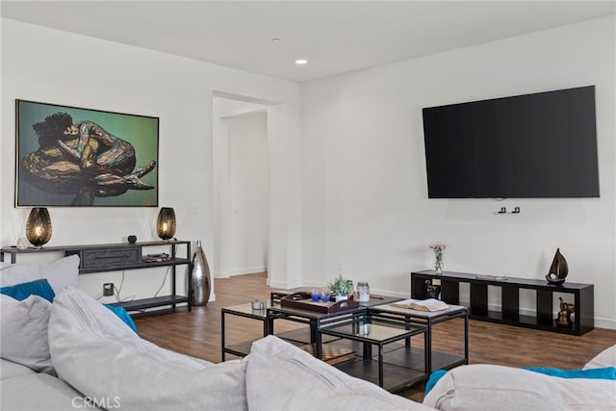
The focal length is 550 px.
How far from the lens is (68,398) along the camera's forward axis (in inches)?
56.6

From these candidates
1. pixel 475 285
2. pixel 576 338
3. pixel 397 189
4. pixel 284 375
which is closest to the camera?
pixel 284 375

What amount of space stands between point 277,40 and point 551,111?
8.87 ft

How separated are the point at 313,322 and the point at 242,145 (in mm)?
5935

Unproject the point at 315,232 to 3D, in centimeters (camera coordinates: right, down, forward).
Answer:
(10, 36, 729)

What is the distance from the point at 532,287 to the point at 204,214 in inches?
140

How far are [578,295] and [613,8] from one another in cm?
245

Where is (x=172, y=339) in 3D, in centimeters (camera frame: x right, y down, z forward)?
(-112, 110, 456)

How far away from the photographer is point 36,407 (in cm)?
139

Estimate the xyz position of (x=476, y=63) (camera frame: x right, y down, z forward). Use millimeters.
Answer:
(1755, -1480, 5742)

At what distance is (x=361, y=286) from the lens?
12.8 feet

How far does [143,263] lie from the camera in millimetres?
5480

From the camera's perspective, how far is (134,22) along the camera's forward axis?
5.01 m

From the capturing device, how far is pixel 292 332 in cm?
430

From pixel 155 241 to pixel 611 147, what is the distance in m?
4.48

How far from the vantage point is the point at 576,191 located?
495 cm

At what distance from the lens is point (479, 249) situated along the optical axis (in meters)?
5.72

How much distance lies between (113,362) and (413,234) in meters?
5.25

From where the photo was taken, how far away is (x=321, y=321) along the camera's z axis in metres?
3.44

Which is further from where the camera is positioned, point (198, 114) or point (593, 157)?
point (198, 114)

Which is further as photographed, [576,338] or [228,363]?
[576,338]

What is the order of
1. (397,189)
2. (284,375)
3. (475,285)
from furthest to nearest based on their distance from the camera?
(397,189) → (475,285) → (284,375)

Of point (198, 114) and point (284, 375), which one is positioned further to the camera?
point (198, 114)
